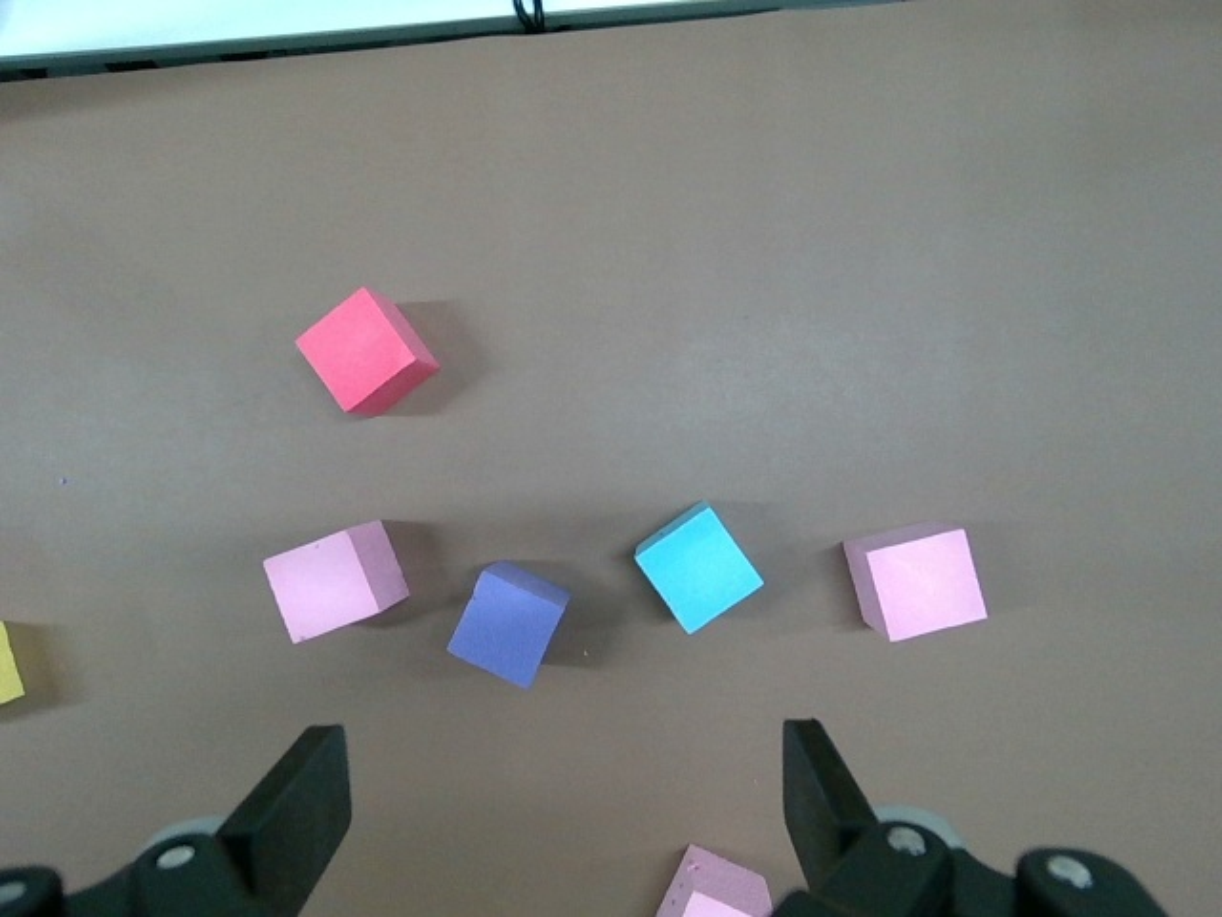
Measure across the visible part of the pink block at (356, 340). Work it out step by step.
True span ≈ 7.2 cm
Opposite edges: (332, 309), (400, 397)
Span in pixels = sqrt((400 - 332)^2 + (397 - 309)^2) = 111 px
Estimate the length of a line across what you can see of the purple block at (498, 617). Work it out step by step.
True span ≈ 5.7 cm
Opposite edges: (468, 604), (549, 640)
Span in pixels = sqrt((549 - 468)^2 + (640 - 604)^2) = 89 px
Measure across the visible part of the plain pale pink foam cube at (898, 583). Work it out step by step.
True span ≈ 7.3 cm
Opposite edges: (858, 594), (973, 565)
Span in pixels = sqrt((973 - 858)^2 + (594 - 565)^2) = 119 px
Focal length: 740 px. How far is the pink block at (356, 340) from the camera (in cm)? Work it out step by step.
Depth = focal length * true span / span in pixels = 740 * 7.2 / 111 = 48.0 cm
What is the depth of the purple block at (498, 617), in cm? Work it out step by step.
Depth = focal length * true span / span in pixels = 740 * 5.7 / 89 = 47.4 cm
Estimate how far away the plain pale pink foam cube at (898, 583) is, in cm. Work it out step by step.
Depth = focal length * true span / span in pixels = 740 * 7.3 / 119 = 45.4 cm
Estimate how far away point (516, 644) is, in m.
0.476
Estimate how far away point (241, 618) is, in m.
0.549
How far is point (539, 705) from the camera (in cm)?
53.7
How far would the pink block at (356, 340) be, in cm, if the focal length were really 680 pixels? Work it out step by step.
Depth = focal length * true span / span in pixels = 680 * 7.2 / 111 = 44.1 cm
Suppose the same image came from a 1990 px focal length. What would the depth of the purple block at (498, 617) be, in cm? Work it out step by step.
Depth = focal length * true span / span in pixels = 1990 * 5.7 / 89 = 127.4 cm
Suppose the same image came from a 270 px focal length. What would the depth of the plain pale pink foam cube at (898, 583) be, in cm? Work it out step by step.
Depth = focal length * true span / span in pixels = 270 * 7.3 / 119 = 16.6 cm
